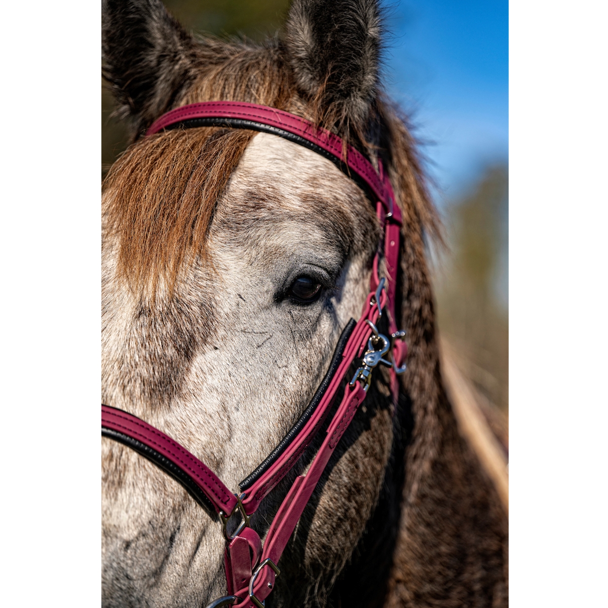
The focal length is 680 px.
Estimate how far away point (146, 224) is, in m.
0.68
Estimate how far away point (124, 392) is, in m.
0.63
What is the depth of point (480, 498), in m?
0.99
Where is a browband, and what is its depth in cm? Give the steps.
Location: (285, 130)
Endpoints: (171, 110), (390, 187)
Apparent span = √((390 - 171)² + (187 - 110)²) = 232 px
Actual span ≈ 26.0 cm
Distance = focal length × actual span / apparent span = 680 × 26.0 / 232 = 76.2 cm
